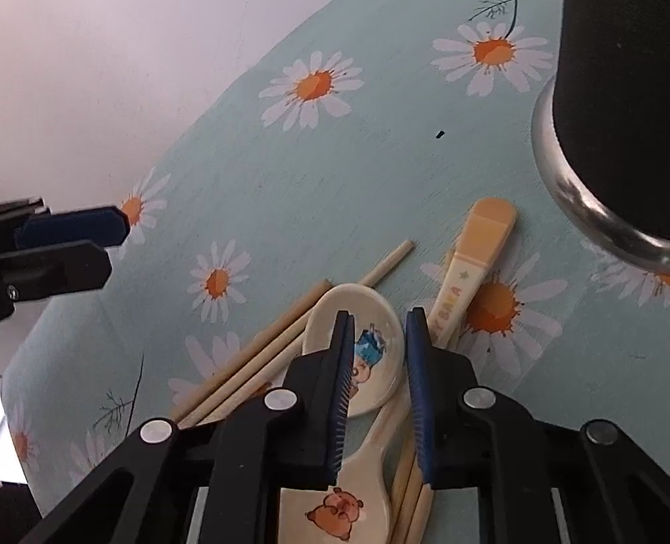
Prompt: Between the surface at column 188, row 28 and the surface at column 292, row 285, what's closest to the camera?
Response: The surface at column 292, row 285.

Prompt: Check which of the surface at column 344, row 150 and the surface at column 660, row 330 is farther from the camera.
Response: The surface at column 344, row 150.

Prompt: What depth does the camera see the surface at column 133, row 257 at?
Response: 21 centimetres.

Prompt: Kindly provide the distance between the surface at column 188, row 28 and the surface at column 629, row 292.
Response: 137 centimetres.

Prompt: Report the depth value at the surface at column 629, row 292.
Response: 12 centimetres.

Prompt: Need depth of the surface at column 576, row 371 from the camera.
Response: 12 centimetres.

